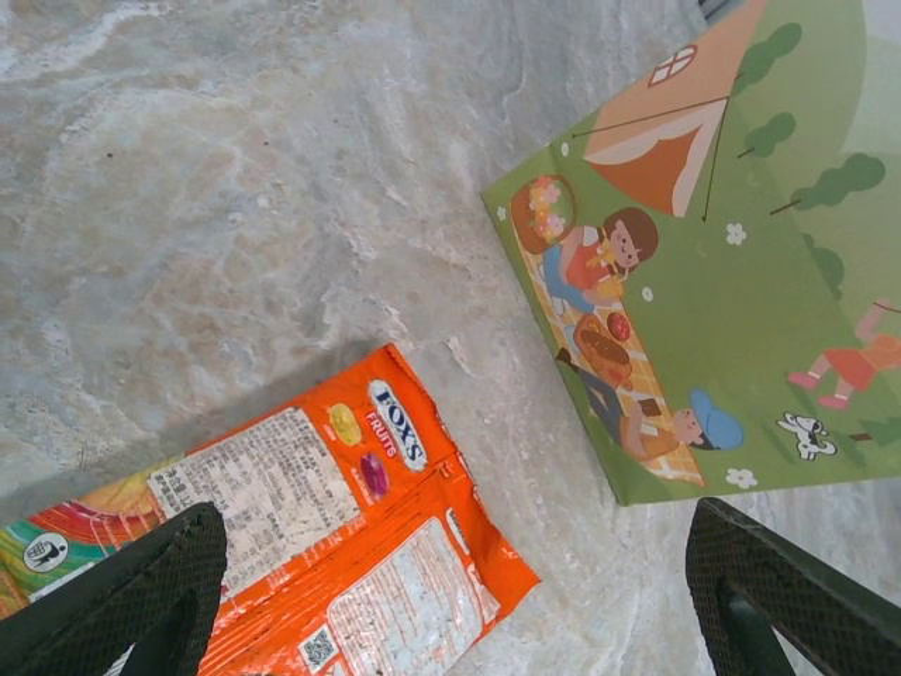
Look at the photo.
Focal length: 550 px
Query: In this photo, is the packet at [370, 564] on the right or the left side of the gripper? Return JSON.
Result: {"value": "left"}
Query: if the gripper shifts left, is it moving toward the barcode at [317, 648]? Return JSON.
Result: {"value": true}
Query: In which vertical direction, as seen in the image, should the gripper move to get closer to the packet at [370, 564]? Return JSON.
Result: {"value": "down"}
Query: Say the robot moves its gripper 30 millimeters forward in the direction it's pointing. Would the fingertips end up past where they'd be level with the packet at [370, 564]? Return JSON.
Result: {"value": false}
